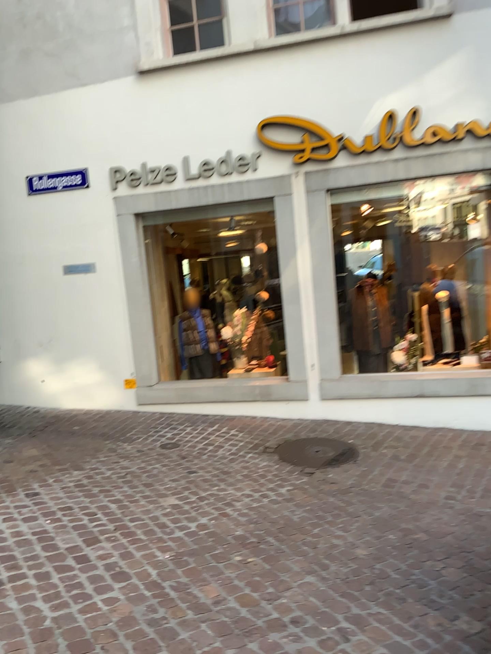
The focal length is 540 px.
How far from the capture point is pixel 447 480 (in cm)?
403

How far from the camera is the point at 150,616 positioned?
2.33 metres

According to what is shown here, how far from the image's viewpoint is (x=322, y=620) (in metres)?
2.33

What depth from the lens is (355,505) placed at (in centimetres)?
358

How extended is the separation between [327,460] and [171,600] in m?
2.32

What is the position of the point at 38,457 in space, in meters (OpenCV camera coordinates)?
(-1.69, 1.08, 4.43)

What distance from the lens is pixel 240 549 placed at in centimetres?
294

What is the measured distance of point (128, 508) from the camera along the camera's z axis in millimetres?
3447

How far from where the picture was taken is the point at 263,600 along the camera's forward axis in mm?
2465

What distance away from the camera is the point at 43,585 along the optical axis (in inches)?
99.5

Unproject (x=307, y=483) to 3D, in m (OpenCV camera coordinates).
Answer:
(0.44, 1.16, 4.01)

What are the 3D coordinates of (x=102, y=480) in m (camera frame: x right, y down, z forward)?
(-1.05, 1.13, 3.94)

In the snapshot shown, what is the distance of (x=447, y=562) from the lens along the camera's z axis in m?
2.85

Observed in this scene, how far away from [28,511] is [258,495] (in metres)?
1.48
